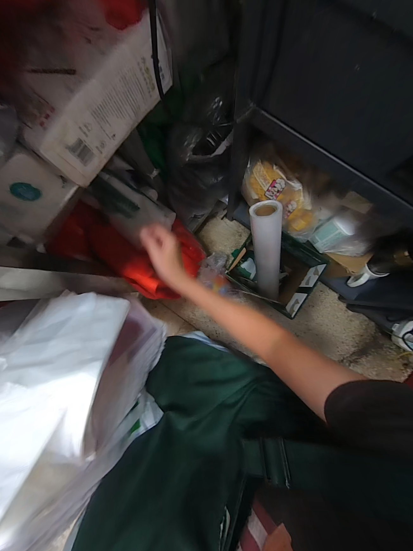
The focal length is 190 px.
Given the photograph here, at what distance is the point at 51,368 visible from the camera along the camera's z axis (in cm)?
19.3

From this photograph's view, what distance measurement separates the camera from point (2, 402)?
0.165 metres

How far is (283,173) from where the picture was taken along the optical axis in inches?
15.83

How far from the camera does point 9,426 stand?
15.9cm

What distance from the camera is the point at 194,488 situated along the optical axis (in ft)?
1.214

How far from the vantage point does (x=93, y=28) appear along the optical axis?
0.257m

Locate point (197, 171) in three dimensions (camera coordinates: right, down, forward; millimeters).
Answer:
(-24, -264, 481)

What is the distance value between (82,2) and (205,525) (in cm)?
83.7

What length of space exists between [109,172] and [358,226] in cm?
63.6

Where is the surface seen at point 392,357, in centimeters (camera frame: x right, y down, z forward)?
(68.4, 30.2, 69.5)

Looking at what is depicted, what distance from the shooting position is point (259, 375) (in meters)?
0.434

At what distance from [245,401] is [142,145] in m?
0.640

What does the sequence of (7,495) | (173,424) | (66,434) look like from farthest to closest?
(173,424)
(66,434)
(7,495)

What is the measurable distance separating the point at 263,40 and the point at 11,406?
1.439 ft

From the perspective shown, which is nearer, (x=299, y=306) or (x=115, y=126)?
(x=115, y=126)

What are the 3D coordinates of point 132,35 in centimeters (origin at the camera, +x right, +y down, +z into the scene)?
(-9.9, -32.1, 25.3)

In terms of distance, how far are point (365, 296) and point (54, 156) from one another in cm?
82.7

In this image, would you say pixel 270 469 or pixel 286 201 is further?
pixel 286 201

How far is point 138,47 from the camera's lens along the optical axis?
0.264 meters

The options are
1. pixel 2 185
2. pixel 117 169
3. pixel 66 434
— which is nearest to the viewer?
pixel 66 434

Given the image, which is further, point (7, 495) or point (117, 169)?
point (117, 169)

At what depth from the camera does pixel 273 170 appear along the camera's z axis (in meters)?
0.408

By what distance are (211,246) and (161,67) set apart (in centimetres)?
52.8
